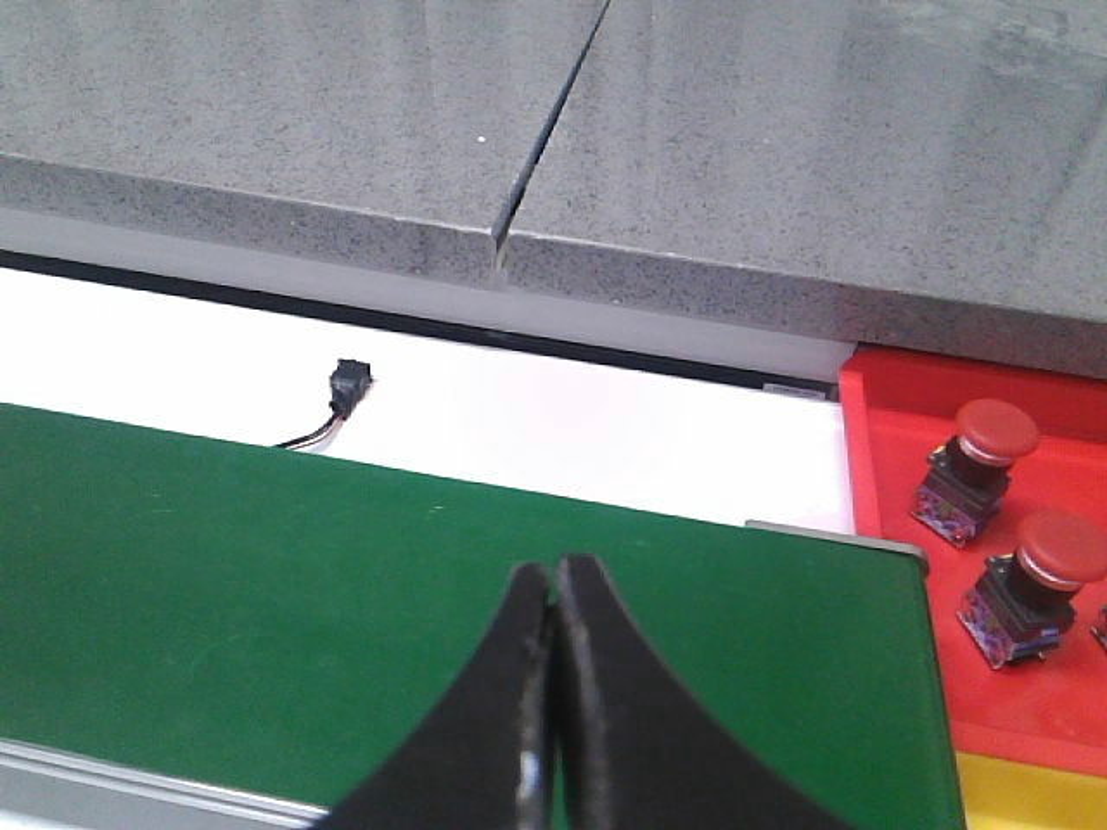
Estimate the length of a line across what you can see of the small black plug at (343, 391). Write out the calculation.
Actual size ≈ 3.5 cm
Opposite edges: (333, 410), (360, 362)
Size in pixels = √((360 − 333)² + (410 − 362)²) = 55 px
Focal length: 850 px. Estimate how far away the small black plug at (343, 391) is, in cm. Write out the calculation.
Depth = focal length × actual size / size in pixels = 850 × 3.5 / 55 = 54.1 cm
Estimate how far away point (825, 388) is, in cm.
54.1
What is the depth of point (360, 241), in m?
0.51
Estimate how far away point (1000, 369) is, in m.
0.49
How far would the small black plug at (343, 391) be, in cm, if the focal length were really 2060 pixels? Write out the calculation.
Depth = focal length × actual size / size in pixels = 2060 × 3.5 / 55 = 131.1 cm
